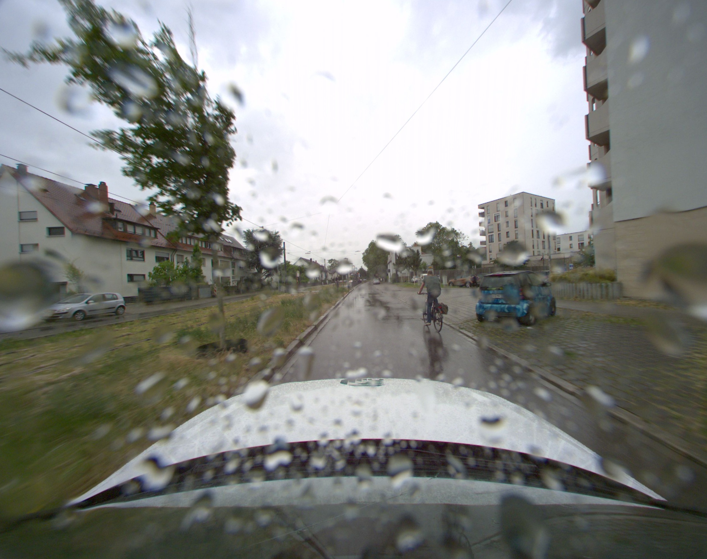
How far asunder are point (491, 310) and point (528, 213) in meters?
75.9

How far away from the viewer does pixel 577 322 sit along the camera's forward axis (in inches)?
285

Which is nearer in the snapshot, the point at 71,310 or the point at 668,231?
the point at 668,231

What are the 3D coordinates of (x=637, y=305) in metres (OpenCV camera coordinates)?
(9.72, 0.93, 9.21)

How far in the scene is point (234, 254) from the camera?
51.1 metres

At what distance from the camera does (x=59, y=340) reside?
880 centimetres

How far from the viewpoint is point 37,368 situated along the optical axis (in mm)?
5743

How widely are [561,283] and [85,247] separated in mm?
36109

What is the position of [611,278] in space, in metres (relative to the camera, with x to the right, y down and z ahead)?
(11.36, 0.04, 11.85)

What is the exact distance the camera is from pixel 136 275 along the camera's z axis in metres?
28.7

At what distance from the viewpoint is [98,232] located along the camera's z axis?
81.1ft

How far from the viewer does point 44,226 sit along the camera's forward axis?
22.6 meters

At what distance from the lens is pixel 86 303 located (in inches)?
584

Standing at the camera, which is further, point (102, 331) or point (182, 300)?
point (182, 300)

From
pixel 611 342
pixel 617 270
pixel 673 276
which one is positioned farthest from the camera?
pixel 617 270

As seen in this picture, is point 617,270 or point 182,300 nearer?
point 617,270

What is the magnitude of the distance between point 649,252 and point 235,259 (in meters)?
53.8

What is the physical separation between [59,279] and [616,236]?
37996 millimetres

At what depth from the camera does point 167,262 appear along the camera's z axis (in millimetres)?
27575

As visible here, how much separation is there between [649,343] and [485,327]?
311cm

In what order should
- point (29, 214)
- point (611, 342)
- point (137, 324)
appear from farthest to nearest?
point (29, 214)
point (137, 324)
point (611, 342)

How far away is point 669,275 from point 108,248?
39209mm

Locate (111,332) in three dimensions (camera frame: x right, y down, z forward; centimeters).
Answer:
(-949, 205, 1017)
